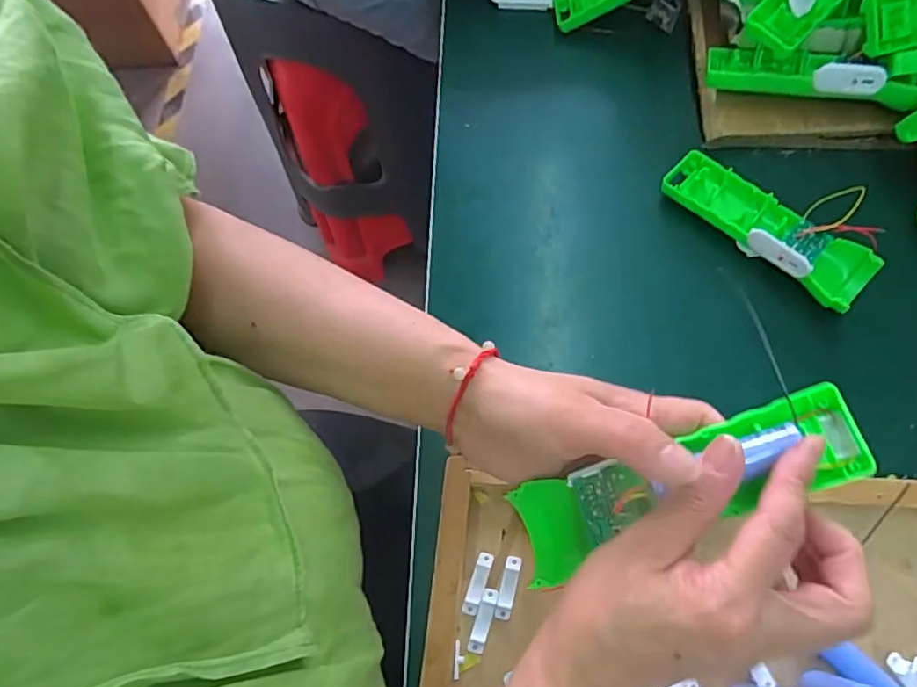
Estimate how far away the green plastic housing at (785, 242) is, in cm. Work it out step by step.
Endpoints: (681, 159), (865, 287)
True size: about 17.0 cm
Apparent size = sqrt((865 - 681)^2 + (287 - 159)^2) = 224 px
Focal length: about 560 px
Depth = focal length * true size / apparent size = 560 * 17.0 / 224 = 42.5 cm
